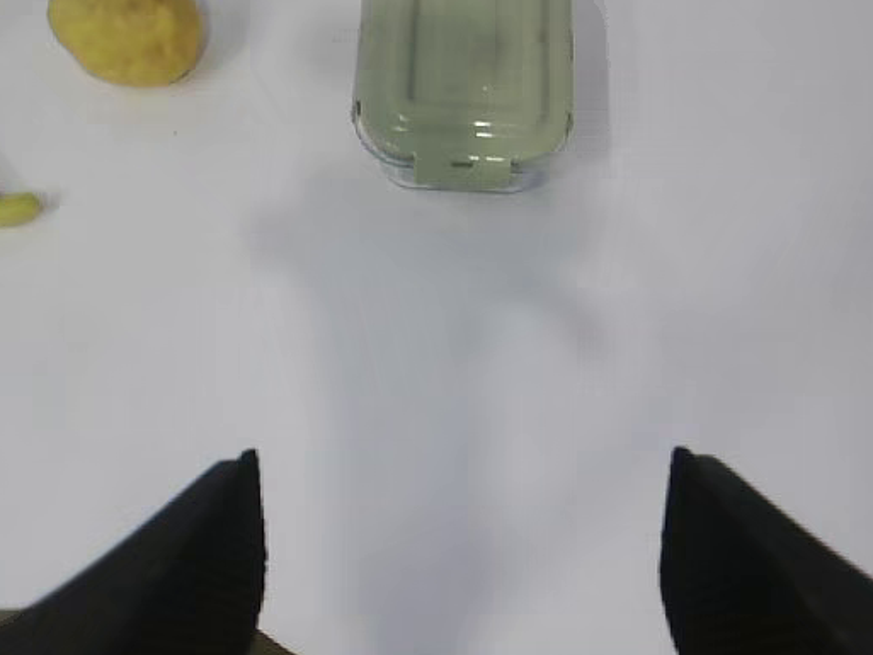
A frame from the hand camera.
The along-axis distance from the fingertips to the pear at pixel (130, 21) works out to 13.6 in.
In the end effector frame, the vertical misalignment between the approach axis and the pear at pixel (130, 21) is 1.7 in up.
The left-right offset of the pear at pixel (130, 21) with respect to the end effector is 6.2 in to the left.
